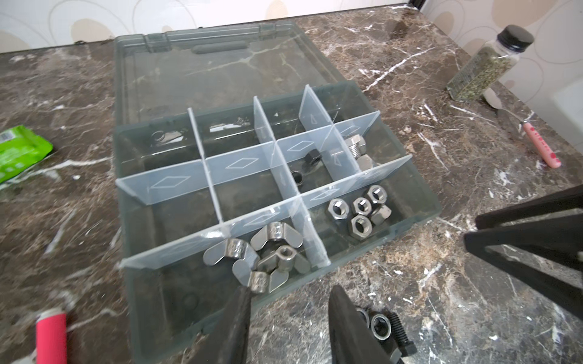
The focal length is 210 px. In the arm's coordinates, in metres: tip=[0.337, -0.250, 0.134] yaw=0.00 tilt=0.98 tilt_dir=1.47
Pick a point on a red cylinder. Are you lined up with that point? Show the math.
Red cylinder: pixel (50, 334)
Going straight down, the gripper lands at: (273, 301)
Gap right in the picture ~ -0.171 m
Gap up in the picture ~ -0.020 m
Picture right, in the arm's axes = (cos(yaw), sin(yaw)) = (cos(0.00), sin(0.00)) = (1.000, 0.000)
Picture up, in the arm's axes = (-sin(yaw), cos(yaw)) = (0.000, 1.000)
Move = gap right * picture right + gap up * picture up = -0.171 * (1.000, 0.000) + (-0.020) * (0.000, 1.000) = (-0.171, -0.020) m
New position = tip + move = (0.337, -0.250) + (-0.171, -0.020) = (0.166, -0.270) m
Length of the move = sqrt((-0.171)**2 + (-0.020)**2) = 0.172 m
Lined up (within 0.02 m)? 0.172 >= 0.02, so no
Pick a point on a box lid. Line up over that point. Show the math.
Box lid: pixel (221, 69)
Going straight down, the gripper lands at: (273, 301)
Gap right in the picture ~ -0.090 m
Gap up in the picture ~ 0.308 m
Picture right, in the arm's axes = (cos(yaw), sin(yaw)) = (cos(0.00), sin(0.00)) = (1.000, 0.000)
Picture up, in the arm's axes = (-sin(yaw), cos(yaw)) = (0.000, 1.000)
Move = gap right * picture right + gap up * picture up = -0.090 * (1.000, 0.000) + 0.308 * (0.000, 1.000) = (-0.090, 0.308) m
New position = tip + move = (0.337, -0.250) + (-0.090, 0.308) = (0.247, 0.058) m
Length of the move = sqrt((-0.090)**2 + 0.308**2) = 0.321 m
Lined up before the move (within 0.02 m)? 0.321 >= 0.02, so no
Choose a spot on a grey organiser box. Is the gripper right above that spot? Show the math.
Grey organiser box: pixel (363, 249)
Going straight down, the gripper lands at: (273, 301)
Gap right in the picture ~ 0.082 m
Gap up in the picture ~ 0.038 m
Picture right, in the arm's axes = (cos(yaw), sin(yaw)) = (cos(0.00), sin(0.00)) = (1.000, 0.000)
Picture up, in the arm's axes = (-sin(yaw), cos(yaw)) = (0.000, 1.000)
Move = gap right * picture right + gap up * picture up = 0.082 * (1.000, 0.000) + 0.038 * (0.000, 1.000) = (0.082, 0.038) m
New position = tip + move = (0.337, -0.250) + (0.082, 0.038) = (0.419, -0.212) m
Length of the move = sqrt(0.082**2 + 0.038**2) = 0.090 m
Lined up (within 0.02 m)? 0.090 >= 0.02, so no
